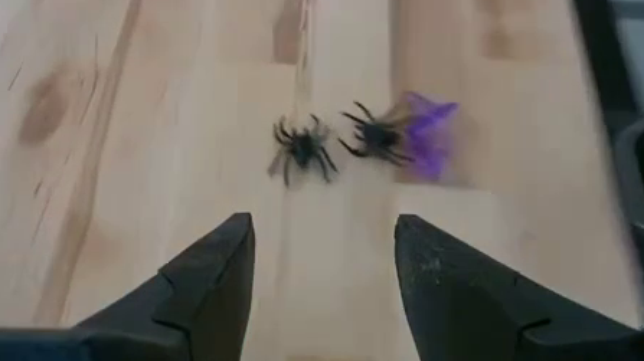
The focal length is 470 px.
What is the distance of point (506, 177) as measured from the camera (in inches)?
8.13

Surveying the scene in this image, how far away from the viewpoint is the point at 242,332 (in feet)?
0.302

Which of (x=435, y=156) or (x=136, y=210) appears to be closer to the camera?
(x=136, y=210)

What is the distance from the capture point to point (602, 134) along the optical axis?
219 millimetres

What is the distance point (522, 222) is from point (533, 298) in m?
0.138

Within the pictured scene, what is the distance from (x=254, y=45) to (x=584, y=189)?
161 mm

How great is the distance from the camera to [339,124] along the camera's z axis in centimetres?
20.9

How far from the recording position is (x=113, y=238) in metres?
0.179

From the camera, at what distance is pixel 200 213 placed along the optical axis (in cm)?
18.6

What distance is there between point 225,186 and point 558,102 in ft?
0.521

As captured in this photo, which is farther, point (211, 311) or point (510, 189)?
point (510, 189)

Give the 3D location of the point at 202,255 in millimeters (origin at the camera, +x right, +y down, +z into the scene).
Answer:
(-21, 13, 81)

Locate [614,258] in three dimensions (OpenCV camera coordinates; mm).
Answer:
(116, 31, 196)

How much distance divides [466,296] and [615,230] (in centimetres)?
15.9

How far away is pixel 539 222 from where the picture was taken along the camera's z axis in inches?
7.86

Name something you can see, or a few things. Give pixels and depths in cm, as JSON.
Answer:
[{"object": "purple trinket", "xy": [428, 131], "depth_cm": 21.1}]

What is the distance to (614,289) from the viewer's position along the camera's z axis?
7.53 inches
